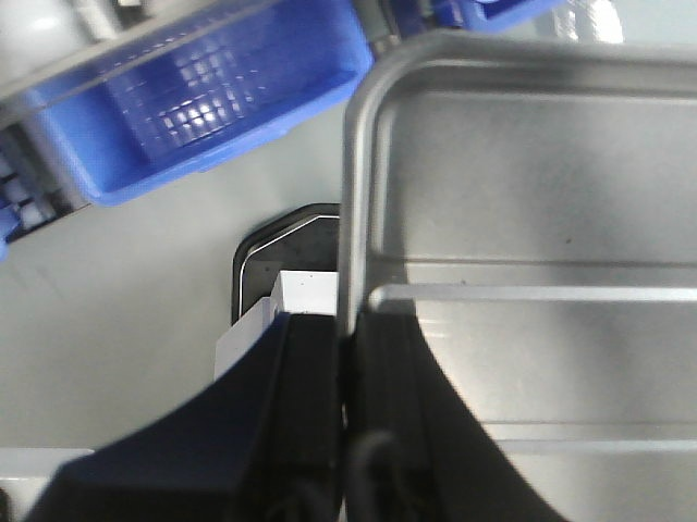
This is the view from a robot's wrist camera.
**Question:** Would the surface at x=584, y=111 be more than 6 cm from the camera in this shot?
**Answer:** Yes

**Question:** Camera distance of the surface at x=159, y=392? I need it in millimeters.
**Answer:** 1010 mm

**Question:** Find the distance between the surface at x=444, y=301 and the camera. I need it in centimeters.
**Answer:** 13.7 cm

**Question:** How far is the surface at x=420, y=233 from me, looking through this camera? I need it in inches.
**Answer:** 5.2 in

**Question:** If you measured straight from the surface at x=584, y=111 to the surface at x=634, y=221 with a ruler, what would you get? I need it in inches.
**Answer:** 1.3 in

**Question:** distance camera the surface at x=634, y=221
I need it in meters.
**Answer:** 0.135 m

